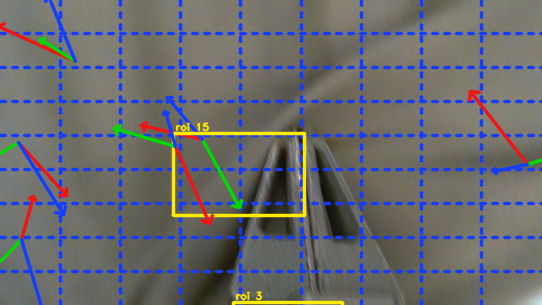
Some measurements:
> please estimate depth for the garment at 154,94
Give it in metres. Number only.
0.146
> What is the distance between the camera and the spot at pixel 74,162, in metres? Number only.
0.146
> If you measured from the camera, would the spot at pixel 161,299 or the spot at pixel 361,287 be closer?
spot at pixel 361,287
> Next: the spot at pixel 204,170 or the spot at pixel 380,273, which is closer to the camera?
spot at pixel 380,273
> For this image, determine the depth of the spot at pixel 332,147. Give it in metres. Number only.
0.134
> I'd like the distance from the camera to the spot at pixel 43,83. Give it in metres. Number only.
0.146
